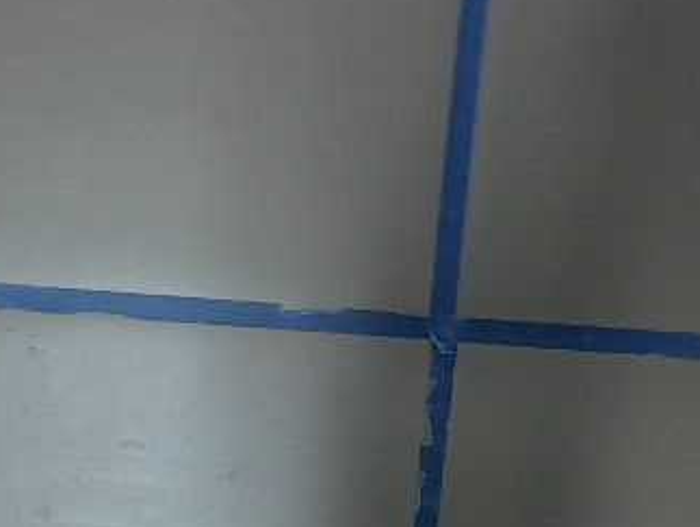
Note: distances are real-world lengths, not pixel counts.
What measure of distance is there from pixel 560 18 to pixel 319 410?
0.172m

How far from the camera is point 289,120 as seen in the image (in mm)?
386

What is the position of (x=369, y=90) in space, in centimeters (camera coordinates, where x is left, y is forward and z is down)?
(-0.7, 38.6, -6.4)

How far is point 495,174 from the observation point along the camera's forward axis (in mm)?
389

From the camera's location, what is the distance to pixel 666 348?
396mm

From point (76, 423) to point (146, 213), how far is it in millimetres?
88

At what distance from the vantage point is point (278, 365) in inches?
15.38

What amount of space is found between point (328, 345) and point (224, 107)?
99 millimetres

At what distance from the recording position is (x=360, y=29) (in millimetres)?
384

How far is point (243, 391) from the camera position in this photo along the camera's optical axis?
39.1 centimetres

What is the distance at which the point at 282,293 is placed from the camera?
1.277 feet

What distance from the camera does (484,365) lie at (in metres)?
0.393

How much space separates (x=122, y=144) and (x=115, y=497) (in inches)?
5.48

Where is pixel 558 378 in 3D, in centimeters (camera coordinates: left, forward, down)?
(-8.1, 39.5, 4.5)

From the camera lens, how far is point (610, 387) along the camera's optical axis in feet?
1.298

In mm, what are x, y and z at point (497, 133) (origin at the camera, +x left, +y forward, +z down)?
(-55, 388, -48)

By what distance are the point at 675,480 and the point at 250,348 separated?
0.576 ft

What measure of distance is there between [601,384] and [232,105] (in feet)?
0.584
